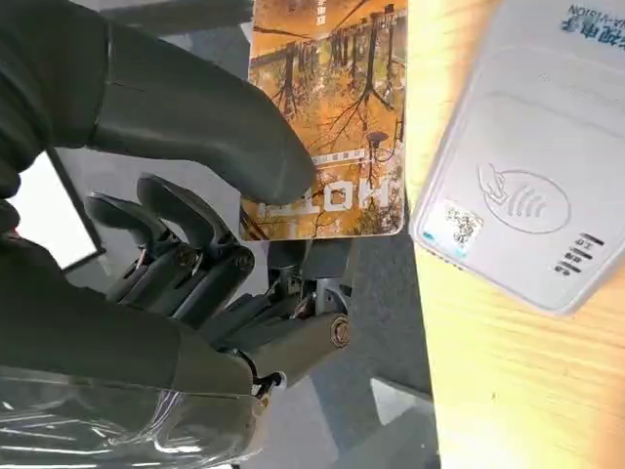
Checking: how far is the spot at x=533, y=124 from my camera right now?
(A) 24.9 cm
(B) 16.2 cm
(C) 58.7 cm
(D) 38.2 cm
(B) 16.2 cm

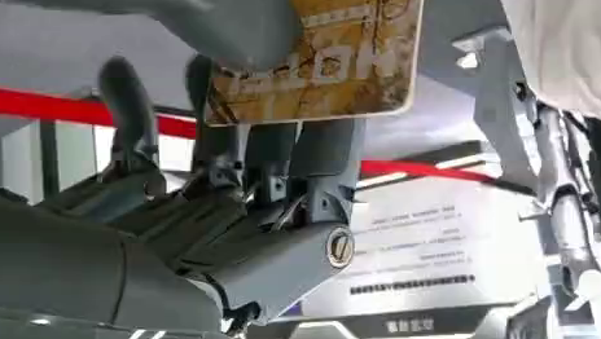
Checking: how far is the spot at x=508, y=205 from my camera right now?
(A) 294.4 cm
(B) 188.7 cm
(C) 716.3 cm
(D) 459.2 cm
(C) 716.3 cm

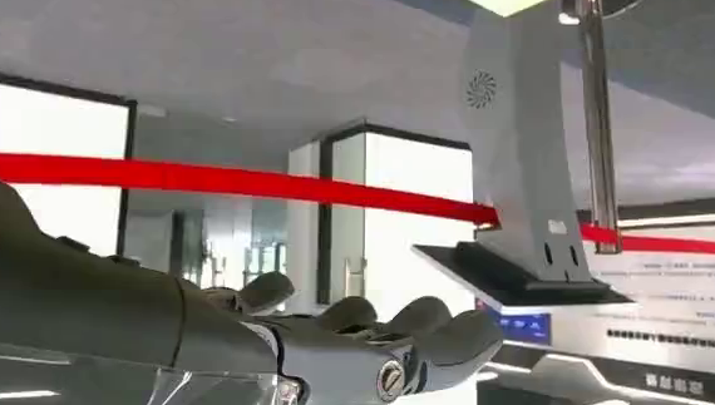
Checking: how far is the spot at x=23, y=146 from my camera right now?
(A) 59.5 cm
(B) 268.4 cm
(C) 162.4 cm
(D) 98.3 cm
(B) 268.4 cm

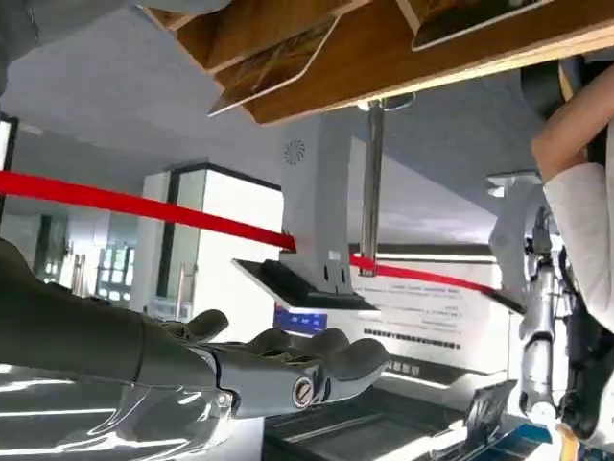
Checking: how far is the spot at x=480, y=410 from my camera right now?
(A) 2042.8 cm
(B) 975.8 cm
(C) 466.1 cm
(C) 466.1 cm

